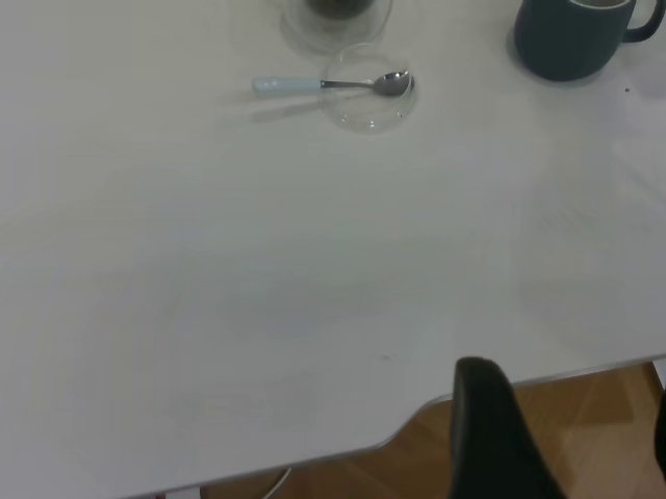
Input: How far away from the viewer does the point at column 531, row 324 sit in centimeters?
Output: around 50.3 cm
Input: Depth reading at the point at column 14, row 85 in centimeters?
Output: around 58.2 cm
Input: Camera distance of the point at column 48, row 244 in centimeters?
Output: around 52.0 cm
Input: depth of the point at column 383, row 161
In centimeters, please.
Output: around 56.0 cm
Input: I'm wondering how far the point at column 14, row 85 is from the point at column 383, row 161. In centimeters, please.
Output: around 34.1 cm
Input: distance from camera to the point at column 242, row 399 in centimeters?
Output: around 47.3 cm
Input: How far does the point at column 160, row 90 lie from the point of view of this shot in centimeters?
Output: around 58.4 cm
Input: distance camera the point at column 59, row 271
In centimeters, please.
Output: around 51.1 cm
